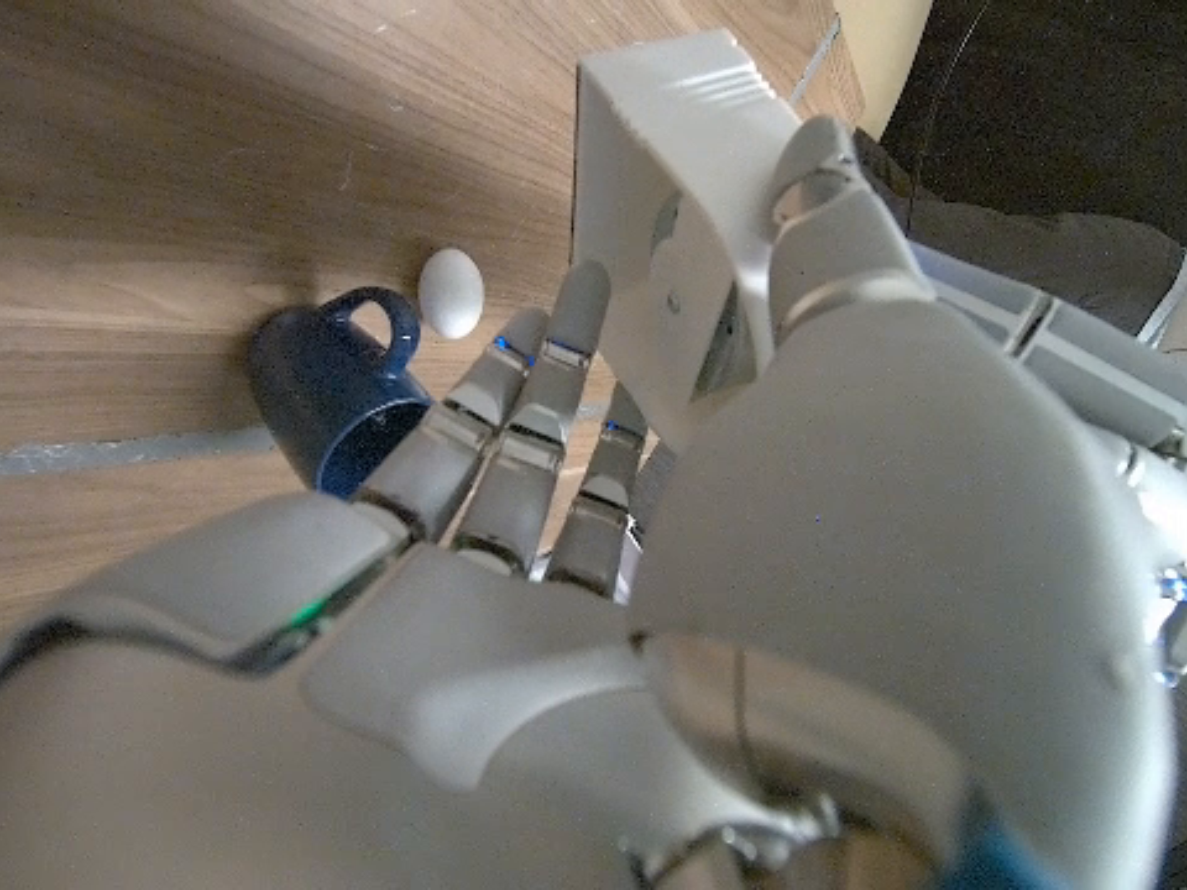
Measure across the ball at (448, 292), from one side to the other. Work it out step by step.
True size ≈ 4.3 cm
Edges: (419, 292), (483, 292)
Size in the image = 483 − 419 = 64 px
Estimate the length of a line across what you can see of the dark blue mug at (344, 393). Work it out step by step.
True size ≈ 8.1 cm
Edges: (266, 417), (408, 375)
Size in the image = √((408 − 266)² + (417 − 375)²) = 148 px
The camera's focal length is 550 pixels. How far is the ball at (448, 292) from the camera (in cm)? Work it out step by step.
Depth = focal length × true size ÷ size in the image = 550 × 4.3 ÷ 64 = 37.0 cm
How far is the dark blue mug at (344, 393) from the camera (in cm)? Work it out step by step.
Depth = focal length × true size ÷ size in the image = 550 × 8.1 ÷ 148 = 30.1 cm
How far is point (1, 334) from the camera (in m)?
0.244
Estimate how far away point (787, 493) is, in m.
0.062
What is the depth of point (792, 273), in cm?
9.2
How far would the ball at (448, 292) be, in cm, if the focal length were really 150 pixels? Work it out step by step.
Depth = focal length × true size ÷ size in the image = 150 × 4.3 ÷ 64 = 10.1 cm
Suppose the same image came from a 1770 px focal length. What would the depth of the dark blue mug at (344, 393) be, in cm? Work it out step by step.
Depth = focal length × true size ÷ size in the image = 1770 × 8.1 ÷ 148 = 96.9 cm
